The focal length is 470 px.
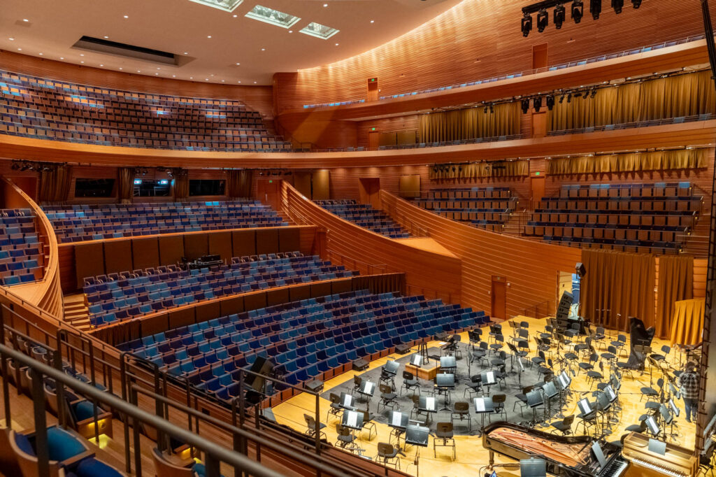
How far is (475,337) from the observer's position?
34.3 ft

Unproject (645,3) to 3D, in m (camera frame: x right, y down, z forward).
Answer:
(8.30, -6.77, 13.63)

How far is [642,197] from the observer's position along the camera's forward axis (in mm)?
13656

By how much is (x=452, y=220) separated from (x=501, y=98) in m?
4.43

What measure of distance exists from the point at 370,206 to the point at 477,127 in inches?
211

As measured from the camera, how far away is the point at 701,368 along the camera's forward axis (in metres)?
5.55

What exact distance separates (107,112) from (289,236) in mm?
8500

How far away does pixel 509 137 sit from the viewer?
54.2ft

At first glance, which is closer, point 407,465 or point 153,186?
point 407,465

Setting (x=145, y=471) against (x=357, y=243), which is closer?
(x=145, y=471)

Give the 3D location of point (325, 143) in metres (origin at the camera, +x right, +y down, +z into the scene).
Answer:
(-1.46, -4.27, 21.28)

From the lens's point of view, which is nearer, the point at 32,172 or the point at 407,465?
the point at 407,465

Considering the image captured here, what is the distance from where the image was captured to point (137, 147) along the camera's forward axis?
54.1 ft

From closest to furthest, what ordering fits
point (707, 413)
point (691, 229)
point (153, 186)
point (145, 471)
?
point (145, 471)
point (707, 413)
point (691, 229)
point (153, 186)

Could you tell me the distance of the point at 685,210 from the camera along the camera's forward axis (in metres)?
12.6

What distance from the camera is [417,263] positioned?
1570 cm

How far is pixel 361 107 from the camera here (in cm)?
1938

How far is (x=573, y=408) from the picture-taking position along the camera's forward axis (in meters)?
8.20

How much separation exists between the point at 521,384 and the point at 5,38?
18125 millimetres

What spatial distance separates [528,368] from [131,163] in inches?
563

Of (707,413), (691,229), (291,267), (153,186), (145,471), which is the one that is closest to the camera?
(145,471)

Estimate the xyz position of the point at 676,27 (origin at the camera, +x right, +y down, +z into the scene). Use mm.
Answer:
(8903, -5893, 13203)

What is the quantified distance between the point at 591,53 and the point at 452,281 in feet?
27.5
